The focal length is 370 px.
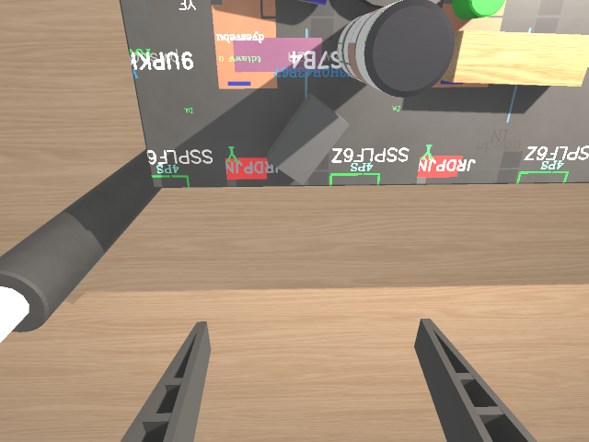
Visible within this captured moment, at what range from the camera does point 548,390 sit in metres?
1.412

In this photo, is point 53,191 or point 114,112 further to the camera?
point 53,191

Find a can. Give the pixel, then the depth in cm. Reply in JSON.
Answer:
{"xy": [398, 47], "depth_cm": 21.1}

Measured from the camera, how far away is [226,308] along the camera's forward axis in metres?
1.207

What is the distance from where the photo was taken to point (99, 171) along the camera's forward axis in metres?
0.998

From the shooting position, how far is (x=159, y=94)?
346 millimetres

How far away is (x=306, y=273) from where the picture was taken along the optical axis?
3.788ft

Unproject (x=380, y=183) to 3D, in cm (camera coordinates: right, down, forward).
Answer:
(9.2, -4.0, 38.9)

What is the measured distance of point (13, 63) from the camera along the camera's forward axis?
878 millimetres

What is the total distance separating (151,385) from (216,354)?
0.971ft

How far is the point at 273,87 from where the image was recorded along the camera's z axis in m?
0.345

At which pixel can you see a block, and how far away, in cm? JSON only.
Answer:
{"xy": [306, 139], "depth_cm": 33.5}

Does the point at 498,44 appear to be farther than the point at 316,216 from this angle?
No

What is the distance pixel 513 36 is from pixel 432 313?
1.084 metres

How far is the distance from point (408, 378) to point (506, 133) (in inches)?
48.12

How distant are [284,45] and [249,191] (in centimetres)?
71.6

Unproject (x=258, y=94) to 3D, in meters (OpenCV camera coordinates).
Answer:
(-0.035, -0.120, 0.348)

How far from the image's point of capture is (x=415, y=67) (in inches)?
8.49

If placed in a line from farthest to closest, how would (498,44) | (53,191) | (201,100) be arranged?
(53,191)
(201,100)
(498,44)
